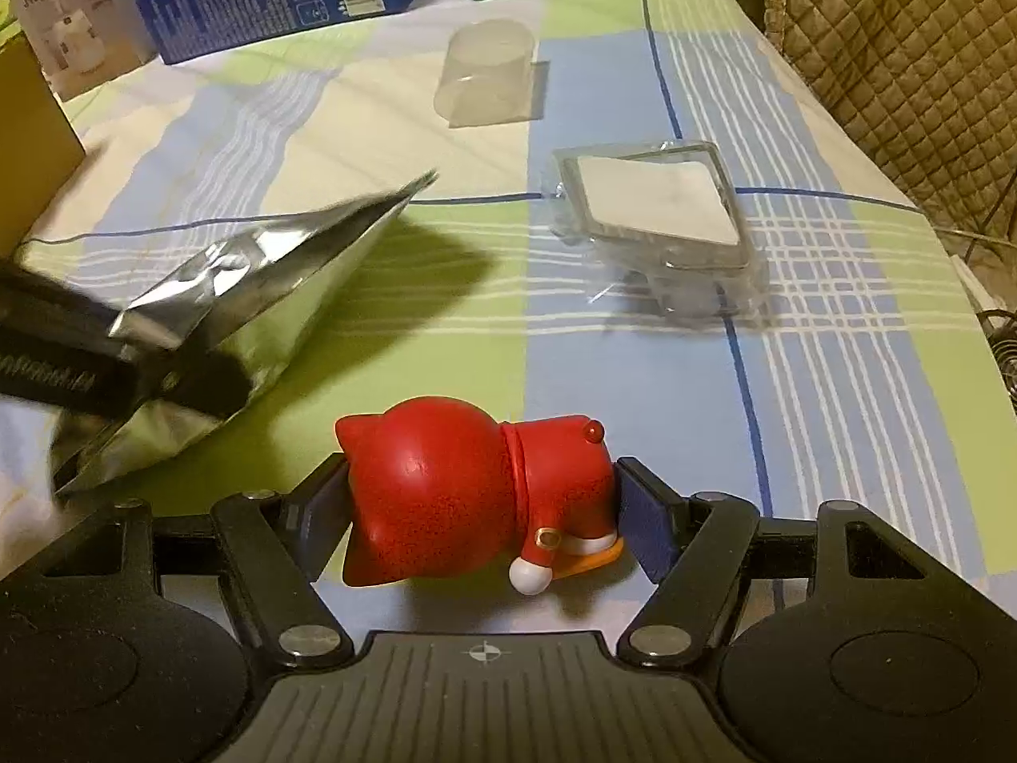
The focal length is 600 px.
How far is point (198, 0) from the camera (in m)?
0.46
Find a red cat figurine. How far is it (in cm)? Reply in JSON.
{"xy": [452, 488], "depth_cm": 11.3}
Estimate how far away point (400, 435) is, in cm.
11.8
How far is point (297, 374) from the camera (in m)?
0.23
